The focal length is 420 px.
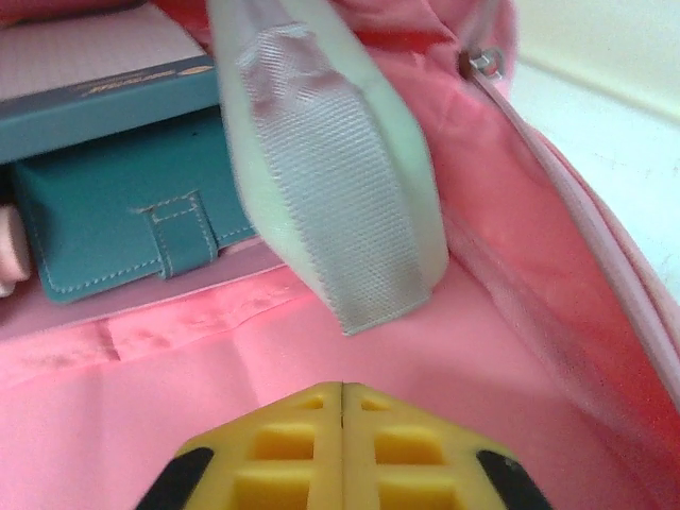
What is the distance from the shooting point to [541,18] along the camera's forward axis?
1.093 feet

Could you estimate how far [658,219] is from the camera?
0.813 feet

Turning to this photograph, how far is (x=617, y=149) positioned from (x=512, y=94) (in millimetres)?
82

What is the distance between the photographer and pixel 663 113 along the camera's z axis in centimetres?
30.8

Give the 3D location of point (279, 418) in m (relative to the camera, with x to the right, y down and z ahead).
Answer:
(-0.010, 0.029, 0.074)

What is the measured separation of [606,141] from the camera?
0.28 metres

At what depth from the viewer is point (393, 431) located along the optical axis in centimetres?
7.1

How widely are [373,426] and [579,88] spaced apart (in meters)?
0.34

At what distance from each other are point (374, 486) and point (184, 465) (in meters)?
0.03

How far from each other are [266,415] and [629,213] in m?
0.26

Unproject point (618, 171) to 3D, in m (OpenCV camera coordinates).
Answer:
(0.183, -0.054, 0.269)

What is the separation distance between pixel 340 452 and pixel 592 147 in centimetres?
29.6

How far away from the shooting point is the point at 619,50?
316 mm

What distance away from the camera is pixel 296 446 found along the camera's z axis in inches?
2.83

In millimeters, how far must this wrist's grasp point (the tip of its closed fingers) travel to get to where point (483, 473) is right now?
41

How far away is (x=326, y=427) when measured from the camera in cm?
7.0

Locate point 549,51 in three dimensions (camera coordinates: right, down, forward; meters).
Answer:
(0.174, -0.167, 0.340)

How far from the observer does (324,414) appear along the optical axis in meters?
0.07

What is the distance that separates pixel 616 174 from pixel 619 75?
0.367ft
